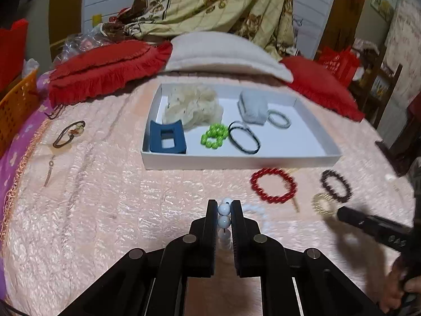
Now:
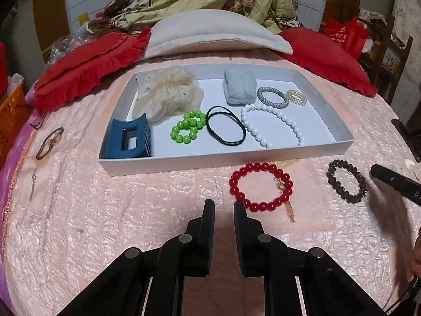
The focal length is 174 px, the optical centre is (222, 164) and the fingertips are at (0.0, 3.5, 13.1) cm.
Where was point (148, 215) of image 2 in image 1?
[187, 202]
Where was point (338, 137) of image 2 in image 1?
[329, 152]
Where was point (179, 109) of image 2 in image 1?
[205, 121]
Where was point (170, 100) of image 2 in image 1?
[200, 112]
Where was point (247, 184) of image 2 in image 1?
[263, 182]
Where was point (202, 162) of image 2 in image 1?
[229, 163]
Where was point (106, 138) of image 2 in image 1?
[147, 135]
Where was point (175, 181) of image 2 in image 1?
[207, 177]
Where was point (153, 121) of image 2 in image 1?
[184, 127]
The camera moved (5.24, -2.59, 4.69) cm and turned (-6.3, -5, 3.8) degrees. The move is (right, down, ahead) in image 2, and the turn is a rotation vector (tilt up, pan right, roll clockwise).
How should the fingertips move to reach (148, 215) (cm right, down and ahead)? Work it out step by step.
Match in image 1: (187, 202)
Lens distortion: too large to triangulate
Depth: about 15.9 cm
Right of the camera: about -7.4 cm
Down from the camera: about 5.1 cm
From the fingertips = (right, down, depth) - fingertips = (-7.4, 5.1, 15.9) - (0.0, 3.5, 13.1) = (-7.4, 1.6, 2.8) cm
If I closed now, would that point be between the fingertips? no
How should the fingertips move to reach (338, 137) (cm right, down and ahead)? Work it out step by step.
Match in image 1: (329, 152)
Lens distortion: too large to triangulate
Depth: about 23.4 cm
Right of the camera: about 18.8 cm
Down from the camera: about -4.4 cm
From the fingertips = (right, down, depth) - fingertips = (18.8, -4.4, 23.4) - (0.0, 3.5, 13.1) = (18.8, -7.9, 10.3) cm
If I closed now, would that point be between the fingertips? no
